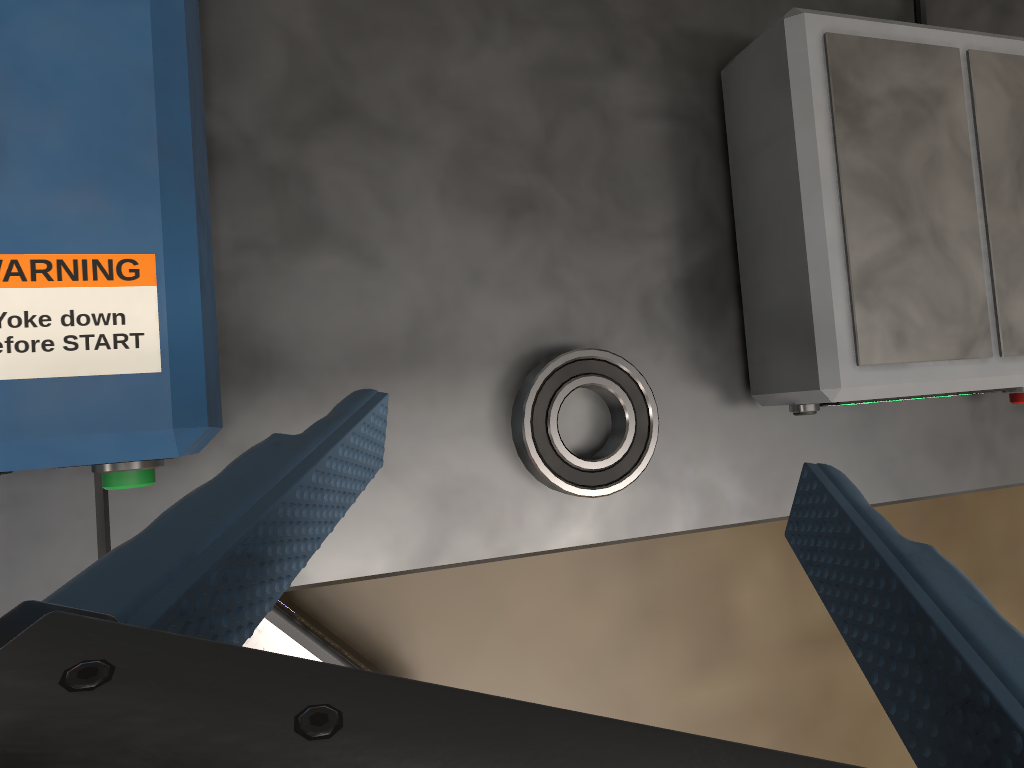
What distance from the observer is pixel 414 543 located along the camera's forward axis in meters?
0.398

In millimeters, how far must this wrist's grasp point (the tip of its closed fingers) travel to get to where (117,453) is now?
200

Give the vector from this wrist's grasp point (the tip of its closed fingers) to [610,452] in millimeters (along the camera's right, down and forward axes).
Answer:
(38, 18, 214)

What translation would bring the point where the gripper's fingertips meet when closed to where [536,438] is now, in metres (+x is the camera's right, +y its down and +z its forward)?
(-0.008, 0.008, 0.197)

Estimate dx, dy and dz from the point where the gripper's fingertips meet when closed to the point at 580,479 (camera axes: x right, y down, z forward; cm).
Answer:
(1.9, 3.3, 20.4)

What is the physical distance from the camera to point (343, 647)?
1.091 meters

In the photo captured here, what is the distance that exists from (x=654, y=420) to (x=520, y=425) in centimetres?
8.6

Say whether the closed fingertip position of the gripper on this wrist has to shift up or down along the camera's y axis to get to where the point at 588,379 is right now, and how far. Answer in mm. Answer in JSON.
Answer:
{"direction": "up", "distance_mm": 26}

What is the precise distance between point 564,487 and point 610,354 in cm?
8.5

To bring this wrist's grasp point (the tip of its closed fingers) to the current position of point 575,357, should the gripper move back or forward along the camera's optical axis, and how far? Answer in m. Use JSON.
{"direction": "forward", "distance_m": 0.206}

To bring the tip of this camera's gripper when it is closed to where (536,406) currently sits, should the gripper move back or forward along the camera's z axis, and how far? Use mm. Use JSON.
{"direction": "forward", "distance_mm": 199}

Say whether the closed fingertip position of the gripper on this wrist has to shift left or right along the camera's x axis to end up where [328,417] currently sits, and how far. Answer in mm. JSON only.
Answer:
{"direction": "left", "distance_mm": 70}

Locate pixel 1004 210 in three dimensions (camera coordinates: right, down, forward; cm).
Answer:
(31.7, -11.2, 44.4)

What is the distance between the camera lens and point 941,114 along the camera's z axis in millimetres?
433

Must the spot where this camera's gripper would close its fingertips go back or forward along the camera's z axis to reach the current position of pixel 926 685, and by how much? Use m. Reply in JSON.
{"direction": "back", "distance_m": 0.085}

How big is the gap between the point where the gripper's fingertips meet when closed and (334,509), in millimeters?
76

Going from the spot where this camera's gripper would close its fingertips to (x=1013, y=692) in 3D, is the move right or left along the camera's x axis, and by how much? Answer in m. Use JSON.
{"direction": "right", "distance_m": 0.055}

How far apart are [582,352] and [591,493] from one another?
0.276 feet

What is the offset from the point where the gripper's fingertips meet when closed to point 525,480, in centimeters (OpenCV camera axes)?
(-1.4, 3.5, 21.5)

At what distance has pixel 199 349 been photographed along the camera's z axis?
297 mm
